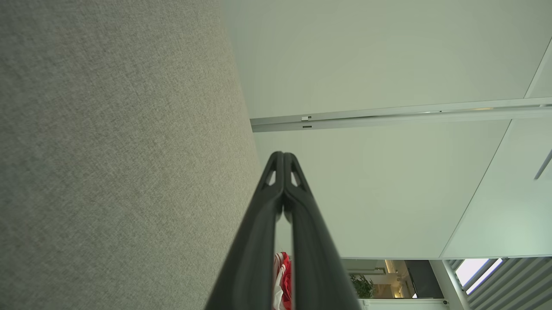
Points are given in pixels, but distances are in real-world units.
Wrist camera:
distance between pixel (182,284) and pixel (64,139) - 15 centimetres
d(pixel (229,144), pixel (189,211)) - 12 centimetres
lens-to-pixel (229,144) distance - 29 centimetres
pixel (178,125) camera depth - 18 centimetres
